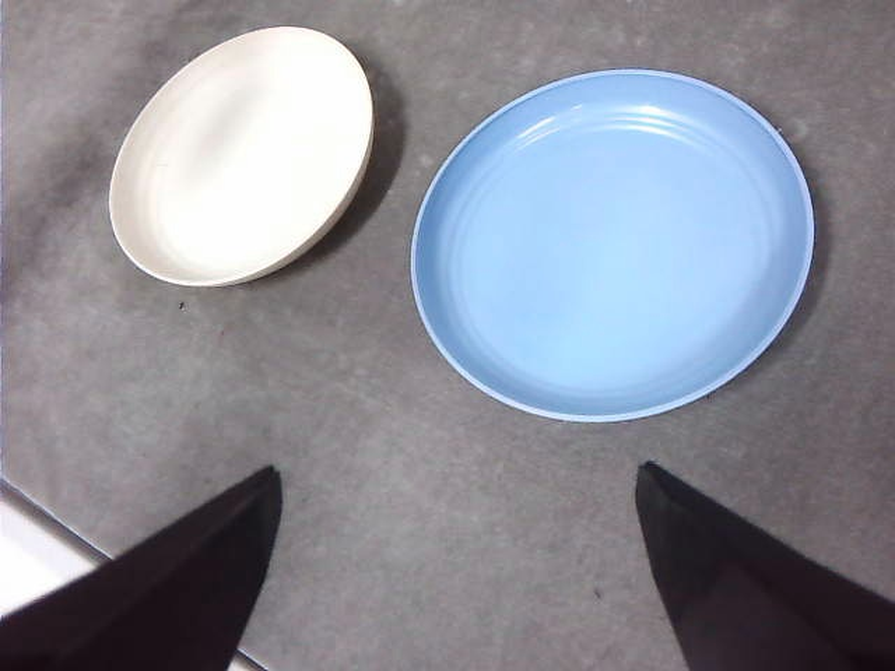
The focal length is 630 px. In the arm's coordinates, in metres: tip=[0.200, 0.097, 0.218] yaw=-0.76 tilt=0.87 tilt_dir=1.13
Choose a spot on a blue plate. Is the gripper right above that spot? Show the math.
Blue plate: at (613, 236)
Spot straight below the gripper: (604, 570)
Gap right in the image ≈ 0.023 m
Gap up in the image ≈ 0.169 m
Image right, in the arm's axes = (cos(yaw), sin(yaw)) = (cos(-0.76), sin(-0.76)) = (0.725, -0.689)
Image up, in the arm's axes = (-sin(yaw), cos(yaw)) = (0.689, 0.725)
Move = gap right × image right + gap up × image up = 0.023 × (0.725, -0.689) + 0.169 × (0.689, 0.725) = (0.133, 0.107) m
New position = tip + move = (0.200, 0.097) + (0.133, 0.107) = (0.333, 0.204) m
Distance to move = √(0.133² + 0.107²) = 0.171 m
Lined up (within 0.02 m)? 0.171 ≥ 0.02, so no
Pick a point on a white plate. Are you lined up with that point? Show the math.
White plate: at (241, 164)
Spot straight below the gripper: (604, 570)
Gap right in the image ≈ -0.220 m
Gap up in the image ≈ 0.266 m
Image right, in the arm's axes = (cos(yaw), sin(yaw)) = (cos(-0.76), sin(-0.76)) = (0.725, -0.689)
Image up, in the arm's axes = (-sin(yaw), cos(yaw)) = (0.689, 0.725)
Move = gap right × image right + gap up × image up = -0.220 × (0.725, -0.689) + 0.266 × (0.689, 0.725) = (0.024, 0.344) m
New position = tip + move = (0.200, 0.097) + (0.024, 0.344) = (0.224, 0.441) m
Distance to move = √(0.024² + 0.344²) = 0.345 m
Lined up (within 0.02 m)? 0.345 ≥ 0.02, so no
